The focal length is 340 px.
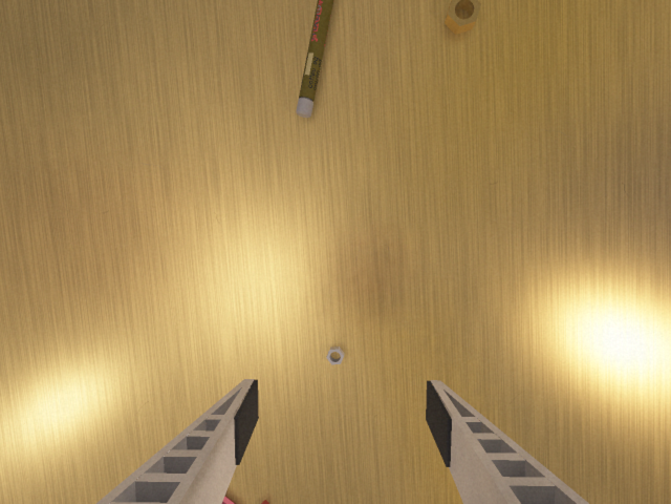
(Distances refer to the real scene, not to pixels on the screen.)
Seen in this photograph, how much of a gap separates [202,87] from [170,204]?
7.5 centimetres

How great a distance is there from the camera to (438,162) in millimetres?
205

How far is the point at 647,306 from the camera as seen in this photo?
0.665ft

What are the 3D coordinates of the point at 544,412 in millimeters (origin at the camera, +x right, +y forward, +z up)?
(129, 212, -99)

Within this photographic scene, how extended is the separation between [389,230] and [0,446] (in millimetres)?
309

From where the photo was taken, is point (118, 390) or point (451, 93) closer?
point (451, 93)

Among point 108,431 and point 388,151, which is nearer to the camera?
point 388,151

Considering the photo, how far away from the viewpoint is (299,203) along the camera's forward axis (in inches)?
8.37

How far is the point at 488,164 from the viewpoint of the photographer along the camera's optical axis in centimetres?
20.3

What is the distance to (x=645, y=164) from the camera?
19.7cm

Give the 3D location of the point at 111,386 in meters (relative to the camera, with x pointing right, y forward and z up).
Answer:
(-0.151, 0.231, -0.091)

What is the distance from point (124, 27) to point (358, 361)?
0.253 m

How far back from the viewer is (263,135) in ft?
0.692

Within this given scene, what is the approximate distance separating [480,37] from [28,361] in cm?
35.6

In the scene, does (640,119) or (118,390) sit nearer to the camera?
(640,119)

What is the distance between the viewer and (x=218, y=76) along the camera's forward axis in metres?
0.210

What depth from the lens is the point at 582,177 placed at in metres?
0.200

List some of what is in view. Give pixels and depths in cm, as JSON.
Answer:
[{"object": "nut", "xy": [334, 360], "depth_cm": 21.6}, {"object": "pen", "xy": [315, 58], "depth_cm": 19.6}]
